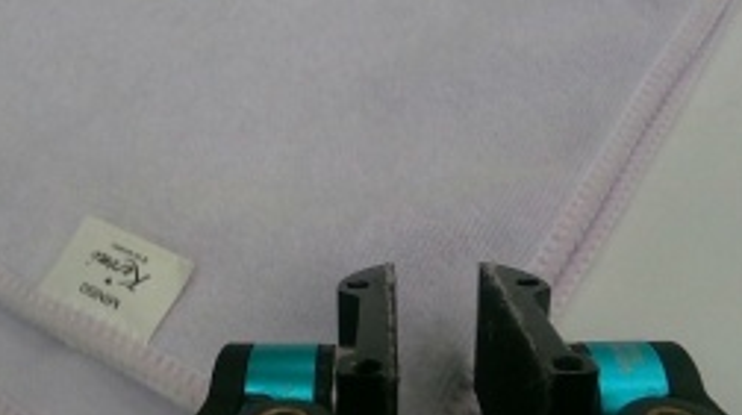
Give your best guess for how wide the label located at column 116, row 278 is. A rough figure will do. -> 2 centimeters
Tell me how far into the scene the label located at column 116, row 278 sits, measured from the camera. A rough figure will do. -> 14 centimeters
